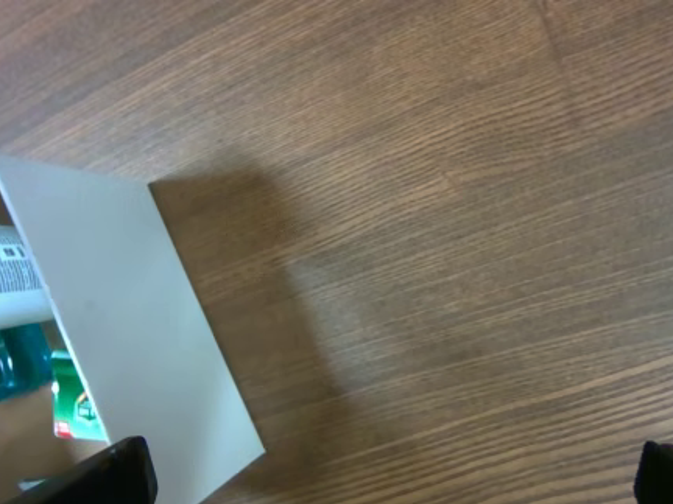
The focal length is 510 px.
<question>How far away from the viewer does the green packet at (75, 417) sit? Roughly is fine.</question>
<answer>0.30 m</answer>
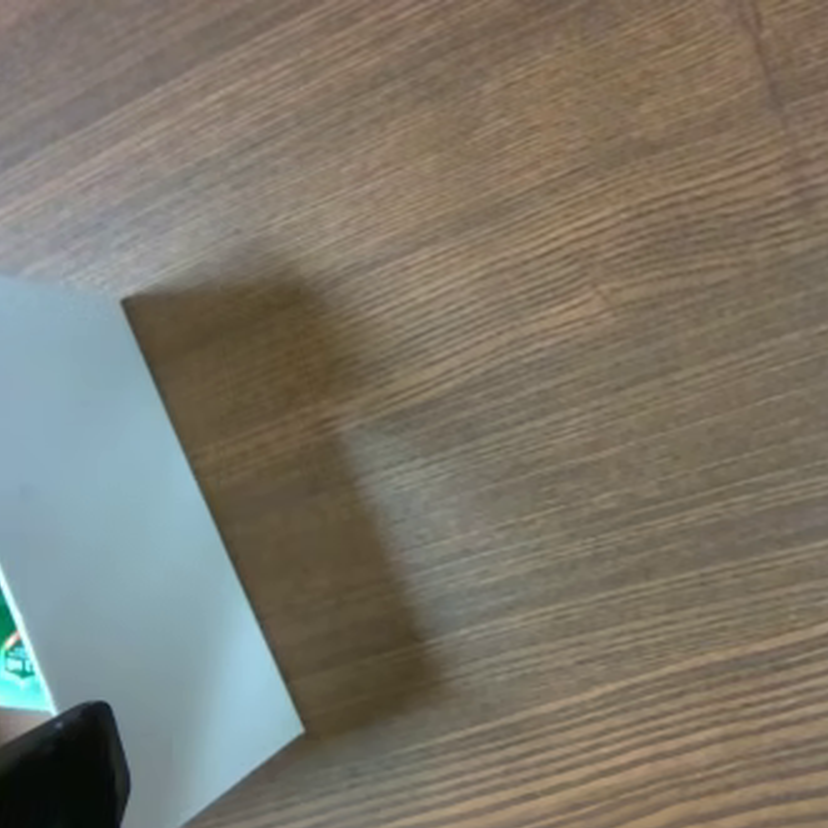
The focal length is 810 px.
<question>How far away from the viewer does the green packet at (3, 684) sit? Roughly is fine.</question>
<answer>0.30 m</answer>
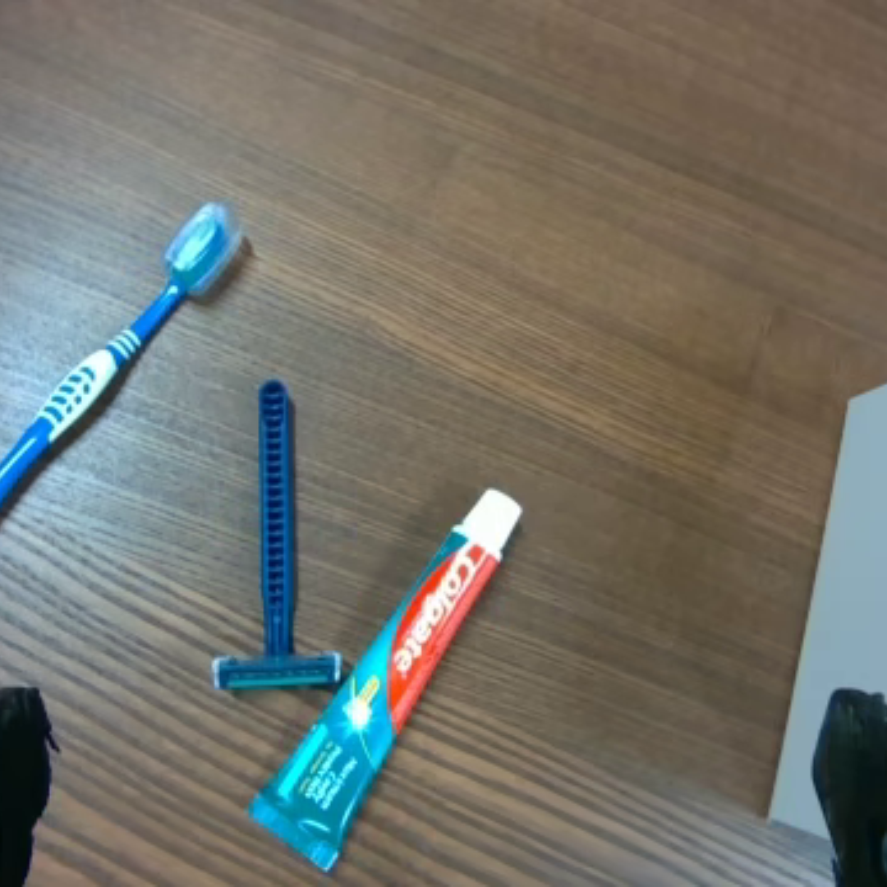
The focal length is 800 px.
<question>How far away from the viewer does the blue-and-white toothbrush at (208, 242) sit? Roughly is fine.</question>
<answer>0.30 m</answer>
